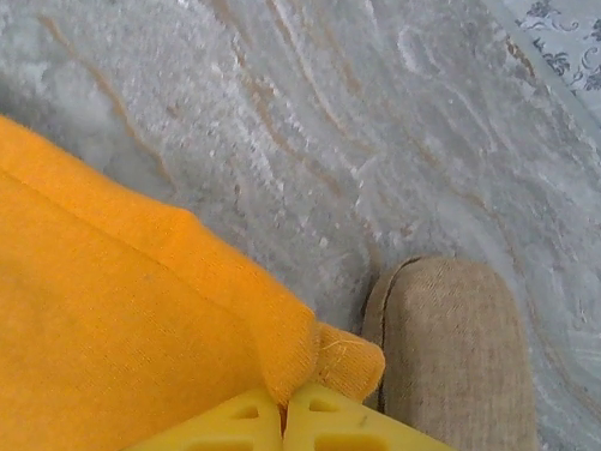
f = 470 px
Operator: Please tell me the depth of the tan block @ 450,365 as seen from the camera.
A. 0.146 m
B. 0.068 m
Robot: A. 0.146 m
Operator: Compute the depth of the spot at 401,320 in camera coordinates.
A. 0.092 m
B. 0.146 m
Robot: B. 0.146 m
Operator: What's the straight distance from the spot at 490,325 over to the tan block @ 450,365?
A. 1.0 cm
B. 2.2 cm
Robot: B. 2.2 cm
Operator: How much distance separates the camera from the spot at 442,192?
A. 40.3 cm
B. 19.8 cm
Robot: B. 19.8 cm
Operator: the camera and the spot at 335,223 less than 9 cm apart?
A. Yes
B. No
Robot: B. No
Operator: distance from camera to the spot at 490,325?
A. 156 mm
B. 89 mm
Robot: A. 156 mm
